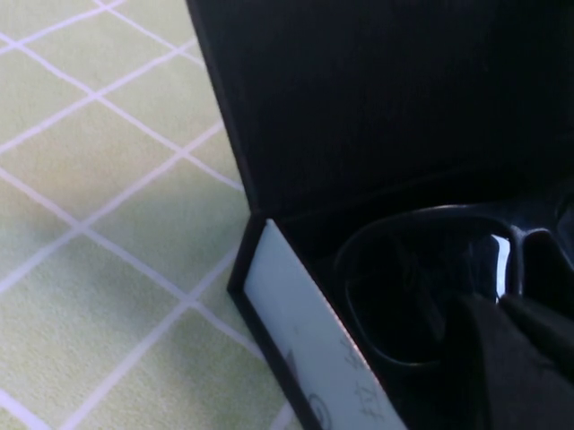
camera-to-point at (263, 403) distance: 0.137 m.
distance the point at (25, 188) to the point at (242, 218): 0.066 m.
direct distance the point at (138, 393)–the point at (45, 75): 0.127 m.
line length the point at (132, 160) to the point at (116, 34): 0.074 m.
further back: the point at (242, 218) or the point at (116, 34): The point at (116, 34).
